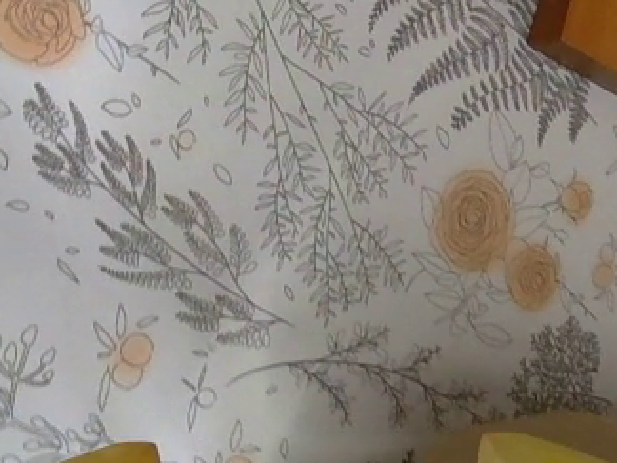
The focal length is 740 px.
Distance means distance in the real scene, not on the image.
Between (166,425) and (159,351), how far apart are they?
2.5 cm

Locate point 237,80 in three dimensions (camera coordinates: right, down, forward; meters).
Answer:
(-0.023, -0.049, 0.240)

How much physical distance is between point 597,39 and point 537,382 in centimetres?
14.4

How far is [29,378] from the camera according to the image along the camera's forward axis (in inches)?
8.61

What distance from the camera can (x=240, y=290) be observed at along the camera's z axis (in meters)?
0.25

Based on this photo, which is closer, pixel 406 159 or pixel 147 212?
pixel 147 212

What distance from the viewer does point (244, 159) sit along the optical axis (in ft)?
0.80

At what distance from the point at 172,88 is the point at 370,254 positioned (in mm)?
93

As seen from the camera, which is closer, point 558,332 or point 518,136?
point 518,136

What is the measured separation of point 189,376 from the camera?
0.24 m

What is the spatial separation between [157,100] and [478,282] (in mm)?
147

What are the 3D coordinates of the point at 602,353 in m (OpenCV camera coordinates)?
(0.133, 0.055, 0.336)

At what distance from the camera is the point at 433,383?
0.29 m

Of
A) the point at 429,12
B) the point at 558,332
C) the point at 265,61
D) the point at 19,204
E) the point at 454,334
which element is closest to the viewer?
the point at 19,204

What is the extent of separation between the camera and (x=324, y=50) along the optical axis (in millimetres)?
253

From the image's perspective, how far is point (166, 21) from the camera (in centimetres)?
22.7

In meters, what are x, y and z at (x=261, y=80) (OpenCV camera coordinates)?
(-0.015, -0.050, 0.244)

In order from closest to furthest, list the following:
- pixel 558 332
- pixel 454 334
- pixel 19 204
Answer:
pixel 19 204
pixel 454 334
pixel 558 332

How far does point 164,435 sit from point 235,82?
0.12 m

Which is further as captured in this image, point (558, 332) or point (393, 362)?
point (558, 332)

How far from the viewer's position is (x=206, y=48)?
23.3 cm

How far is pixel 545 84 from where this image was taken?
30.4 cm

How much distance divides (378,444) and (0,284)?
0.15 metres
